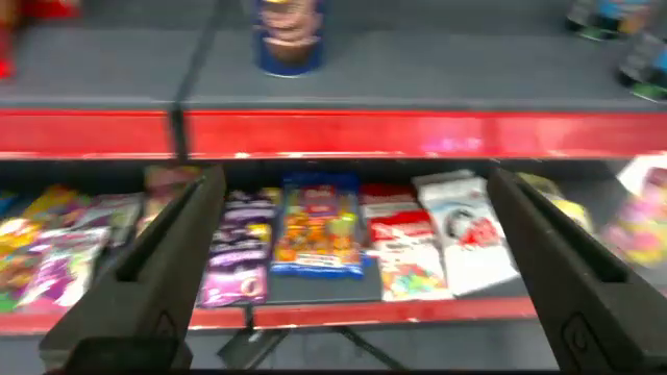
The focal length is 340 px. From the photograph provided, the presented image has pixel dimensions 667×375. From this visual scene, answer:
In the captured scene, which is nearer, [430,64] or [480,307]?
[430,64]

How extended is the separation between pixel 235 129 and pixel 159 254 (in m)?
0.206

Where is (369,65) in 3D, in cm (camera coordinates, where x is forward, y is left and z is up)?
(32.5, -3.5, 12.3)

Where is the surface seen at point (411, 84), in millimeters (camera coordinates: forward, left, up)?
(302, -70, 97)

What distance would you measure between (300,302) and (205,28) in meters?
0.438

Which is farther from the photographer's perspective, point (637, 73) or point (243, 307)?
point (243, 307)

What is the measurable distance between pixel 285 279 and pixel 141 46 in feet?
1.372

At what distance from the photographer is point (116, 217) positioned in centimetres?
66.7

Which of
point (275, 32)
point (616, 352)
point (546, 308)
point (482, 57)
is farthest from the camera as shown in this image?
point (482, 57)

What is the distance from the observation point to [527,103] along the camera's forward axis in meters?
0.290

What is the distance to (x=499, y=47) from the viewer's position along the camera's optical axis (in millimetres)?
364

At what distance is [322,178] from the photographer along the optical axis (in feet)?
2.392

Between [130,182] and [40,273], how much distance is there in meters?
0.238

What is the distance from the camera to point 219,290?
1.918 feet

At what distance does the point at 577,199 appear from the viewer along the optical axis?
0.777m

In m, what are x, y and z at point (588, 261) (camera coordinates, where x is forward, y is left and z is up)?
(0.087, -0.066, -0.017)

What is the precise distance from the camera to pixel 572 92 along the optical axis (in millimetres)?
305

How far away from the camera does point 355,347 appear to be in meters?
0.933

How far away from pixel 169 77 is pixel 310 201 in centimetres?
41.7

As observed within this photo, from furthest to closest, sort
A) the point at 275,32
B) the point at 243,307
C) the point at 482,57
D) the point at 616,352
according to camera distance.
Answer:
the point at 243,307
the point at 482,57
the point at 275,32
the point at 616,352

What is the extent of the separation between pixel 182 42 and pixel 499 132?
316mm

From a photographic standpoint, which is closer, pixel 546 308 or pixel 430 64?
pixel 546 308

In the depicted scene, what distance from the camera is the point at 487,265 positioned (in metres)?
0.635
